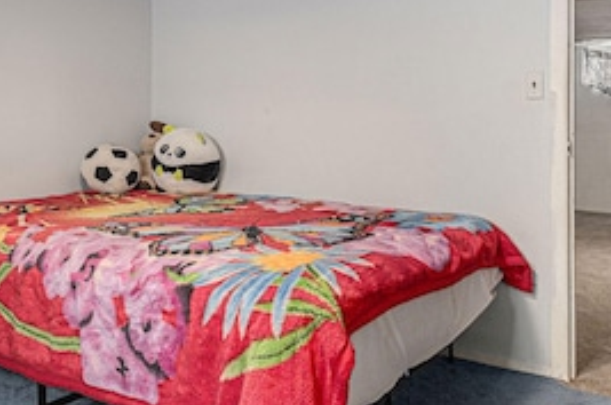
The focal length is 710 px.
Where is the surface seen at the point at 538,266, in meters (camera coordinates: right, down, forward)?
(1.08, 0.29, 3.38)

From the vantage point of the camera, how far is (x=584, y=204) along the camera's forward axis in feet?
28.9

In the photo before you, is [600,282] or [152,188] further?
[600,282]

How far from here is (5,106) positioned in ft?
12.0

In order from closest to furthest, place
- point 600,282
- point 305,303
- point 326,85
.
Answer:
1. point 305,303
2. point 326,85
3. point 600,282

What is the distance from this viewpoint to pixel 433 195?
3.64 metres

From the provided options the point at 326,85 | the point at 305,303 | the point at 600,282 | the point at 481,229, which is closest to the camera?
the point at 305,303

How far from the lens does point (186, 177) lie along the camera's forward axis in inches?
161

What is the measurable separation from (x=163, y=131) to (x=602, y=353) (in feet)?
9.00

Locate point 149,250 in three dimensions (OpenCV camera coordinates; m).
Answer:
(-0.53, 0.16, 2.43)

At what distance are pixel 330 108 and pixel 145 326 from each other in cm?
203

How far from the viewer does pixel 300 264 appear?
7.22 ft

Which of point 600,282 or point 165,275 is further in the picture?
point 600,282

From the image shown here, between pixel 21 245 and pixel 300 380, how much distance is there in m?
1.32

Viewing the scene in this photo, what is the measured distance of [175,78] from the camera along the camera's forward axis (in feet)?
14.7

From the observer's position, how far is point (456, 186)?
3.57 m

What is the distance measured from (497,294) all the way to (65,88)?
8.49 feet

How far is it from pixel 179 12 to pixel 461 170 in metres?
2.08

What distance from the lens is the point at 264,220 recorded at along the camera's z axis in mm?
3183

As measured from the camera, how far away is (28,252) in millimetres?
2597

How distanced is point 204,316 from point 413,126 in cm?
194

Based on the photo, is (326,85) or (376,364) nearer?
(376,364)

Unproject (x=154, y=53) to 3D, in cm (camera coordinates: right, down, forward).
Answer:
(-99, -98, 454)
